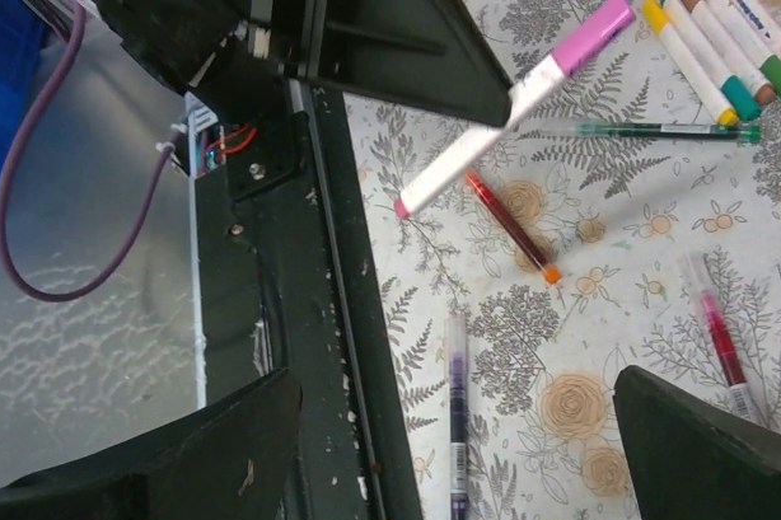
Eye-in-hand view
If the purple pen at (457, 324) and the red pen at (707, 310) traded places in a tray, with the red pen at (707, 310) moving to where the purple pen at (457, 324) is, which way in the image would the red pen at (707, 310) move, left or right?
left
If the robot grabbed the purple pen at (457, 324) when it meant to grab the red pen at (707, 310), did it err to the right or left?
left
